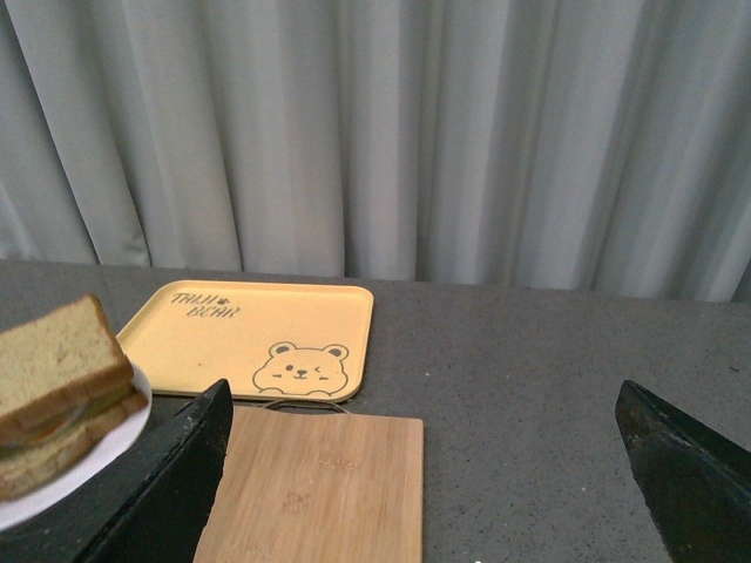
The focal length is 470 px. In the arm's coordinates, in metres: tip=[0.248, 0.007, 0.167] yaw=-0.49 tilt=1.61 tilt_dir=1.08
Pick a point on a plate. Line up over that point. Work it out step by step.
Plate: pixel (110, 440)
Where the gripper would land: below the image
Offset right in the image ≈ -0.224 m
Offset up in the image ≈ 0.189 m
Image right, in the arm's axes = (cos(yaw), sin(yaw)) = (cos(-0.49), sin(-0.49)) = (0.882, -0.471)
Image up, in the arm's axes = (-sin(yaw), cos(yaw)) = (0.471, 0.882)
Move = offset right × image right + offset up × image up = -0.224 × (0.882, -0.471) + 0.189 × (0.471, 0.882) = (-0.109, 0.272) m
New position = tip + move = (0.248, 0.007) + (-0.109, 0.272) = (0.139, 0.279) m
Length of the move = √((-0.109)² + 0.272²) = 0.293 m
Lined up to begin with (within 0.02 m)? 0.293 ≥ 0.02, so no
